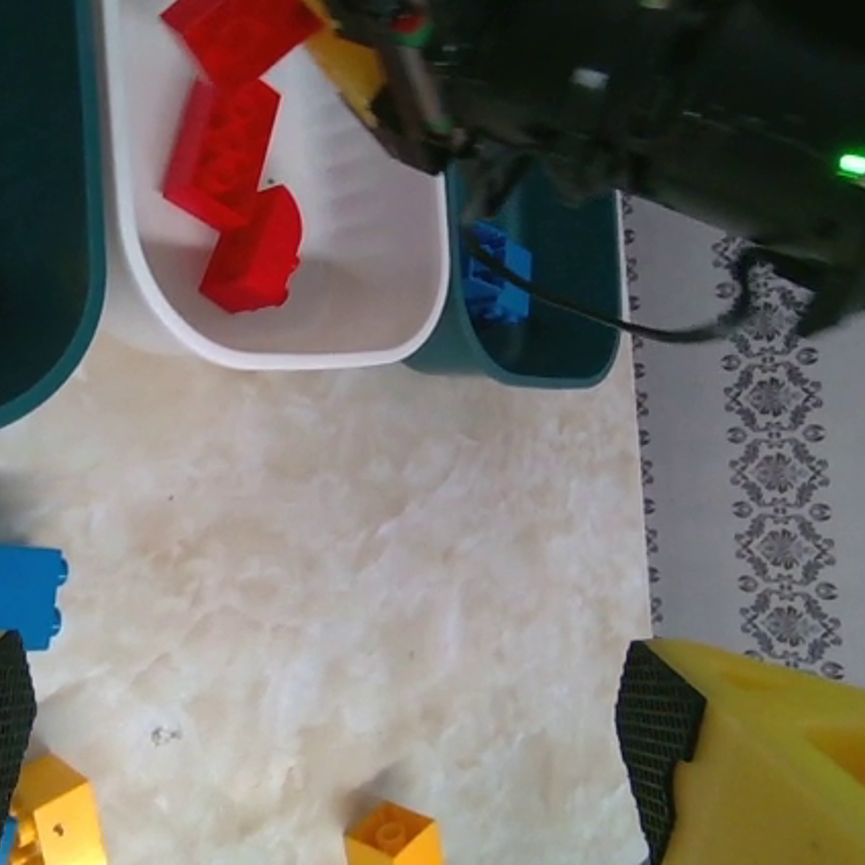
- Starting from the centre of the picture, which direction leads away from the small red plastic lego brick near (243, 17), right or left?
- Right
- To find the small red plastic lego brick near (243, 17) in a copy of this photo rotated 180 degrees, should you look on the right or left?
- Right
